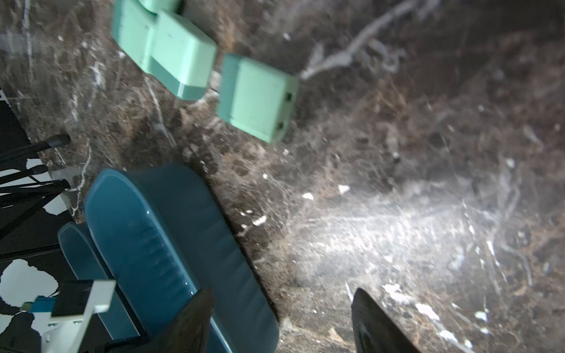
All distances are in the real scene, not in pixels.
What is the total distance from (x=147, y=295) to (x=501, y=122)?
0.374m

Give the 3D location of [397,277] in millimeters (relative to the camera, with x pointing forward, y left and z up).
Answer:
(146, -83, -68)

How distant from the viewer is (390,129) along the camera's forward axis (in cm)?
12.0

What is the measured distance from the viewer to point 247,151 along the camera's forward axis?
0.570 feet

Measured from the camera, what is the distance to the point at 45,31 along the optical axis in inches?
10.59

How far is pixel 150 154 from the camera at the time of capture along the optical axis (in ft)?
0.798

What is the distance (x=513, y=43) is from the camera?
8.9cm

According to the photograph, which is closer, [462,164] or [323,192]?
[462,164]

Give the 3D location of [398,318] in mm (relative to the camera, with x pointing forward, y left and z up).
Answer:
(155, -90, -102)

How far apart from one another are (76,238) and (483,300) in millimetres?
508

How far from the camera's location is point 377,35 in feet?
0.360

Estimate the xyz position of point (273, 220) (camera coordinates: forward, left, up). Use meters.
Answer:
(0.184, 0.008, -0.038)

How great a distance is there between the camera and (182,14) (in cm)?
16.3

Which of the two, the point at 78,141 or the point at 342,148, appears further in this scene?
the point at 78,141

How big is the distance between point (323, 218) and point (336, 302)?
7.8 cm

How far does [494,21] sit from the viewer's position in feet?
0.295

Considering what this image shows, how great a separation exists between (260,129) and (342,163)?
0.197ft

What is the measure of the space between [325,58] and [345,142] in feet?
0.164

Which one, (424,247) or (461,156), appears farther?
(424,247)

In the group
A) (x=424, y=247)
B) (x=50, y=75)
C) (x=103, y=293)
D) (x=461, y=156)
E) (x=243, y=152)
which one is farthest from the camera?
(x=50, y=75)

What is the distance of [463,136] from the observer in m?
0.106

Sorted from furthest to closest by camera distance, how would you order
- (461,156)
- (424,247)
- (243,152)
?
(243,152) → (424,247) → (461,156)

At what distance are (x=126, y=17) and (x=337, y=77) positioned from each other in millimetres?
170
